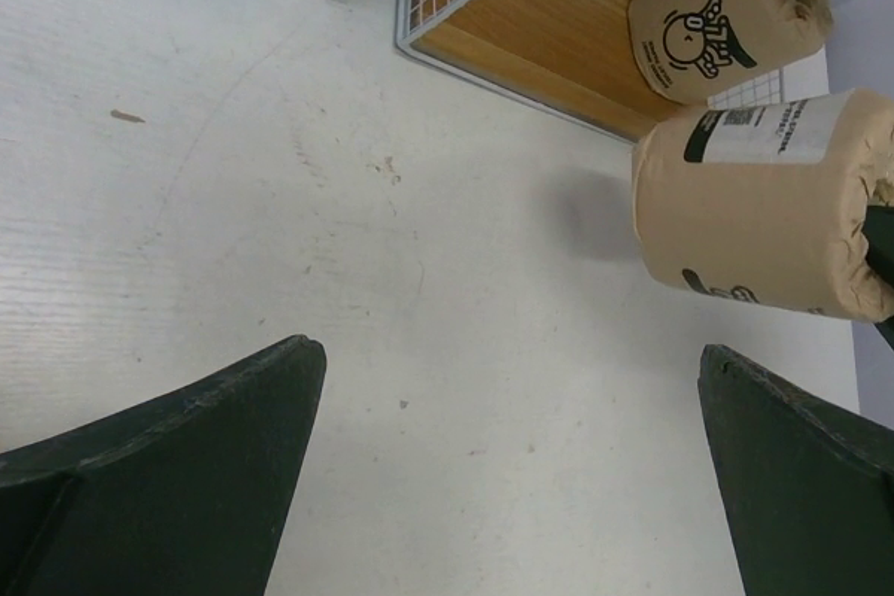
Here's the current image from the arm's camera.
Prompt: If every pixel's y were replaced by height minus y, which side would the brown roll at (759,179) land on, left or right?
Response: right

Prompt: Which half of the picture (left or right) would you mask so that the brown roll stays visible?
Response: left

